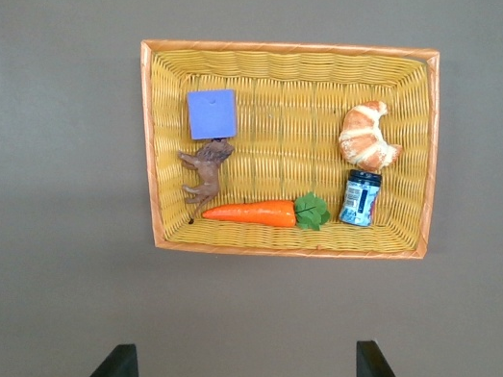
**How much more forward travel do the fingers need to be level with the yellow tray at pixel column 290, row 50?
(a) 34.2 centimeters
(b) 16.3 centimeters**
(a) 34.2 centimeters

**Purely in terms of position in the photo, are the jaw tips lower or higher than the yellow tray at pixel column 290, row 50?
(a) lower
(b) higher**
(a) lower

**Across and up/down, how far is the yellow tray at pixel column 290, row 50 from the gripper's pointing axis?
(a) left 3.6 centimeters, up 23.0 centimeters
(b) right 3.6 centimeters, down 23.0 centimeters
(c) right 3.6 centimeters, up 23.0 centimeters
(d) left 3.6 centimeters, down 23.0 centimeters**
(c) right 3.6 centimeters, up 23.0 centimeters

